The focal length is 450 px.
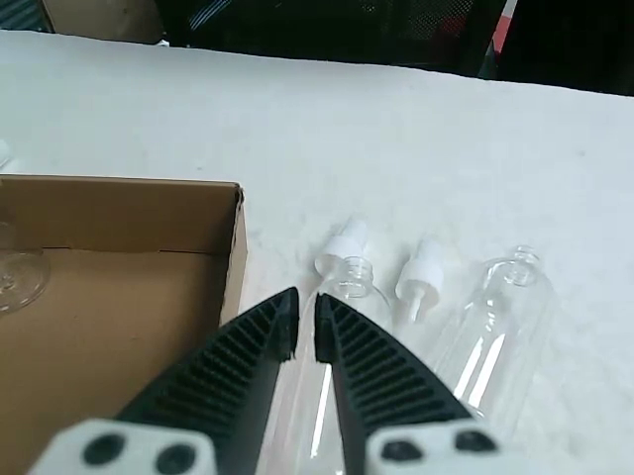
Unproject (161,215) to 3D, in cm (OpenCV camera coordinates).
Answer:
(-9.2, -1.3, 25.4)

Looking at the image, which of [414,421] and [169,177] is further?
[169,177]

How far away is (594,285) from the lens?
28.9 centimetres

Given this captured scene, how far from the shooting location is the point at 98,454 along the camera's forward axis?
7.3 cm

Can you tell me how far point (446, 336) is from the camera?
25.6 cm

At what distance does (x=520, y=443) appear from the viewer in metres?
0.22

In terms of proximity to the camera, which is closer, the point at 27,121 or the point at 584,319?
the point at 584,319

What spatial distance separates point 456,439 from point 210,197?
0.635ft

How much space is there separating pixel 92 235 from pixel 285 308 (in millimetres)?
190

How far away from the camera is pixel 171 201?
9.61 inches

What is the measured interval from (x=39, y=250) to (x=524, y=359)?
0.968ft

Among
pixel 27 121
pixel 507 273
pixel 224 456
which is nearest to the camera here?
pixel 224 456

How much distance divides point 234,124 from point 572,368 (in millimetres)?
316

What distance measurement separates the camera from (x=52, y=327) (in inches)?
9.72

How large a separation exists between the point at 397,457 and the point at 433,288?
19.4cm

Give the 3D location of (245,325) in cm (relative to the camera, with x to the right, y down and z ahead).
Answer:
(-2.2, 2.4, 12.1)

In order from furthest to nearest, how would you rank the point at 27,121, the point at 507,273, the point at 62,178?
1. the point at 27,121
2. the point at 507,273
3. the point at 62,178

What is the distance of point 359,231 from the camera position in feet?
0.97

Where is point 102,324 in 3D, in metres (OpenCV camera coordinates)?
(-0.124, 0.048, 0.250)

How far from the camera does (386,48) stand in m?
0.66

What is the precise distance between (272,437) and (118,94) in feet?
1.17

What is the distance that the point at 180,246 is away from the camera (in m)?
0.28

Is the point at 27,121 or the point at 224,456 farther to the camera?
the point at 27,121
